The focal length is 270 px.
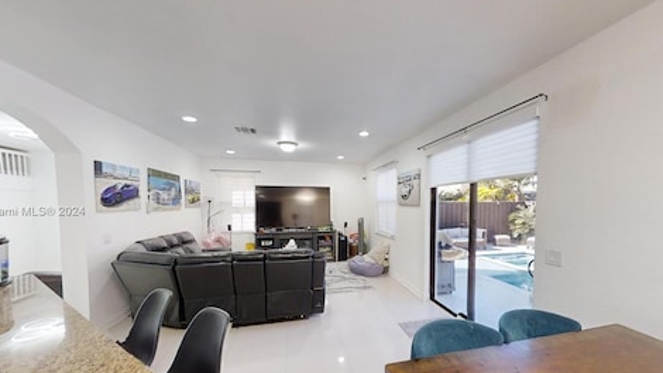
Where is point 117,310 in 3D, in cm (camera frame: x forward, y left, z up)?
(345, 255, -153)

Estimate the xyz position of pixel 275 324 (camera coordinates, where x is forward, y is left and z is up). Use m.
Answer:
(3.26, 0.65, -1.70)

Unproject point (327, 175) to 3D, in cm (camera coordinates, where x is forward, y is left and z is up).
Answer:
(701, 1, 20)

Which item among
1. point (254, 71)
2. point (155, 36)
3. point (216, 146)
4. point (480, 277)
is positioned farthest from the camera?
point (216, 146)

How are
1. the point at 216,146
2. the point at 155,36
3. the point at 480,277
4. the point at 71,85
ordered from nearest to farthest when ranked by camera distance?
1. the point at 155,36
2. the point at 71,85
3. the point at 480,277
4. the point at 216,146

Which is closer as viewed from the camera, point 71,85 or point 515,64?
point 515,64

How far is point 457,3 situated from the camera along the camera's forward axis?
1.53 m

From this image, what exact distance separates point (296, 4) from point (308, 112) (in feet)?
5.59

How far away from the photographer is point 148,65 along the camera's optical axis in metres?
2.39

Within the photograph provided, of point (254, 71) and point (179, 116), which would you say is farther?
point (179, 116)

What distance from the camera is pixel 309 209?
6.64m

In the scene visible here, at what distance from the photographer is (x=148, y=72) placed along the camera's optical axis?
251cm

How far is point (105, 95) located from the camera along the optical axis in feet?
10.1

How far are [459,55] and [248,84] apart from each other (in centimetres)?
177

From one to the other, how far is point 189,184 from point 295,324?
3.93 meters

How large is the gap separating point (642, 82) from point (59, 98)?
4600 millimetres

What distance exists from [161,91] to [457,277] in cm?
426

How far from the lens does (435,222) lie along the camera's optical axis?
12.5ft

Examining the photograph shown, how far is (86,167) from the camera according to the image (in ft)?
10.5

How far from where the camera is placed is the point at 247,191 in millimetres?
6819

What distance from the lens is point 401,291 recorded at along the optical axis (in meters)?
4.23

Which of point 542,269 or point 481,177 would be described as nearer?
point 542,269

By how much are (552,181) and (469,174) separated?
1.00 metres
